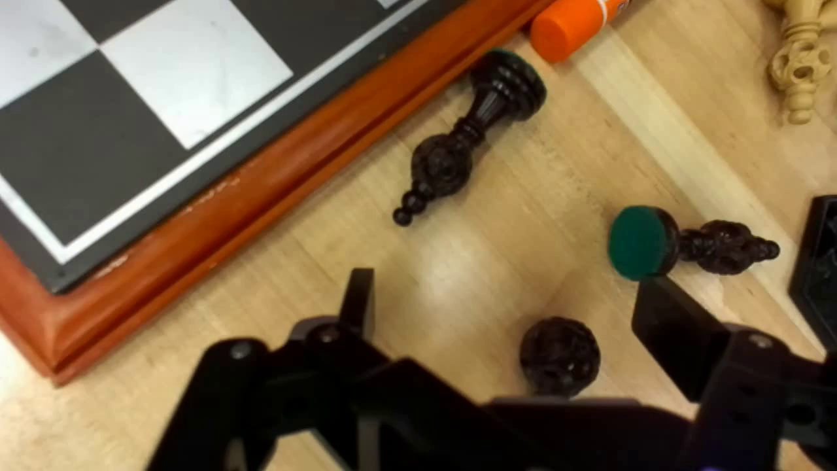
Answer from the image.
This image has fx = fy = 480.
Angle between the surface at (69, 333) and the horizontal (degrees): 8
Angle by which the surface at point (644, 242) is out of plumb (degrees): 12
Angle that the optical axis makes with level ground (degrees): 77
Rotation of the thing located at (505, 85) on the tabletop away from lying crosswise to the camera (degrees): 48
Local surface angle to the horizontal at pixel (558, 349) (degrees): 27
